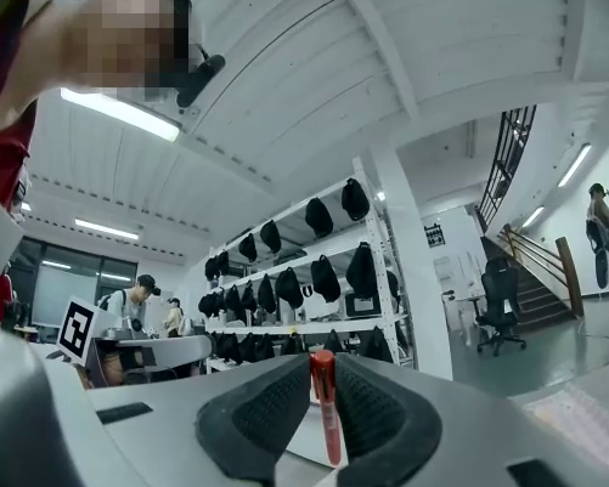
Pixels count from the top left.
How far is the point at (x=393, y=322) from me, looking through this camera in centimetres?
71 cm
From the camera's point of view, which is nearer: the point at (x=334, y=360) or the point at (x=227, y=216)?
the point at (x=334, y=360)
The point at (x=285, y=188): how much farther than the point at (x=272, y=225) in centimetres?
128 cm
